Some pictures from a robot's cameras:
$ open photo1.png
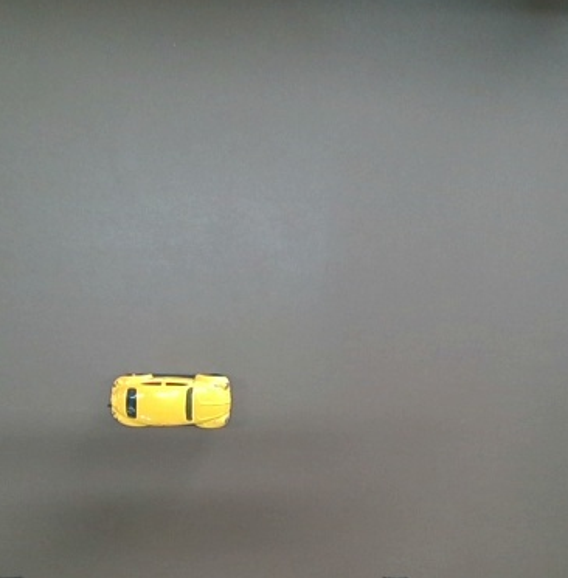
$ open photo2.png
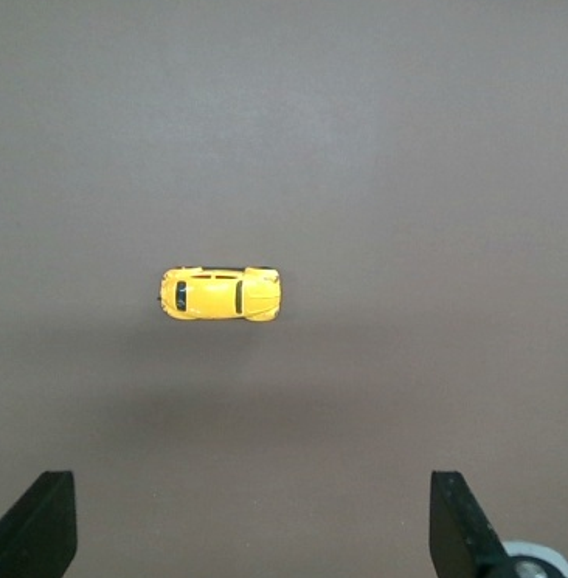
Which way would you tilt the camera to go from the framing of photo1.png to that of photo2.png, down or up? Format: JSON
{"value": "down"}
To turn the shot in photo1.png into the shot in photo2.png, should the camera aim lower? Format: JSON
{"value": "yes"}
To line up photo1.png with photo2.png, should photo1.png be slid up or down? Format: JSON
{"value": "up"}
